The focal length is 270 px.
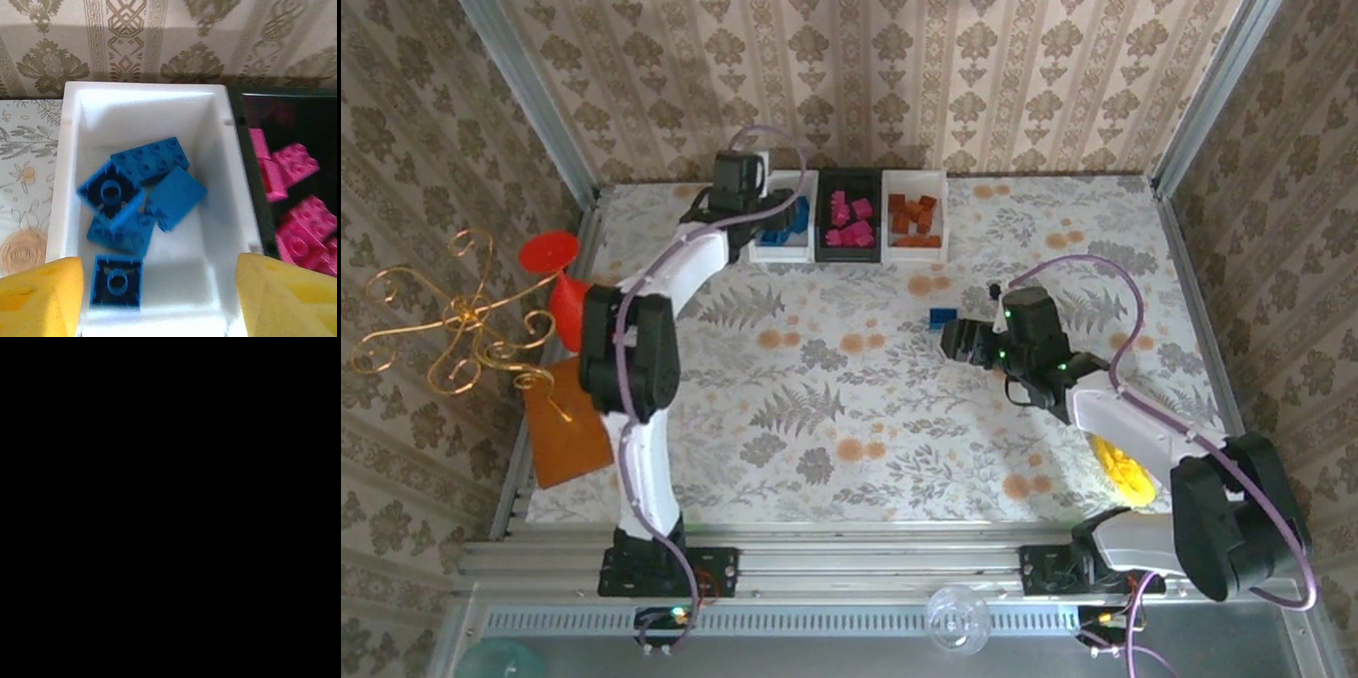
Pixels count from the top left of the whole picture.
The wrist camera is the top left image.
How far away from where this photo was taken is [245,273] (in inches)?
3.40

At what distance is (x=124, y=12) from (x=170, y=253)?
0.204 meters

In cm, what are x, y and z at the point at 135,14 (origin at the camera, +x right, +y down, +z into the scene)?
(-2.7, -12.9, 22.7)

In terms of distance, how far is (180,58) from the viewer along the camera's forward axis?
0.902ft

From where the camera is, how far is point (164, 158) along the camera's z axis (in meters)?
0.236

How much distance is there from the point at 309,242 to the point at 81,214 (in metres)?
0.184

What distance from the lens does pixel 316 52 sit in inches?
11.49

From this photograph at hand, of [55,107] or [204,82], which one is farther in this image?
[204,82]

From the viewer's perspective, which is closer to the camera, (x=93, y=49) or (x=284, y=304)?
(x=284, y=304)

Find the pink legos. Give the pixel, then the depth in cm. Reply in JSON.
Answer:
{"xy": [307, 218], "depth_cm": 23.1}

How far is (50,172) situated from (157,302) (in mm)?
145

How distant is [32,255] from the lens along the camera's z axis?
21.2cm

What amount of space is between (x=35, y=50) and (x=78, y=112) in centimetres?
10.6

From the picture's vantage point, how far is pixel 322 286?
0.234ft

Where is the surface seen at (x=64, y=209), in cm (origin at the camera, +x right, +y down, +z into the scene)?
(-6.1, 2.4, 15.5)

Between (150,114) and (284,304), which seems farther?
(150,114)

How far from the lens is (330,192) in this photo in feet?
0.836

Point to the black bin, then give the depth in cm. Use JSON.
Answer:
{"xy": [300, 92], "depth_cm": 22.5}

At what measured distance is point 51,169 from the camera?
245 mm

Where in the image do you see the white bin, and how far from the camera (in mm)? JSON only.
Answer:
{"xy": [139, 92], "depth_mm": 200}
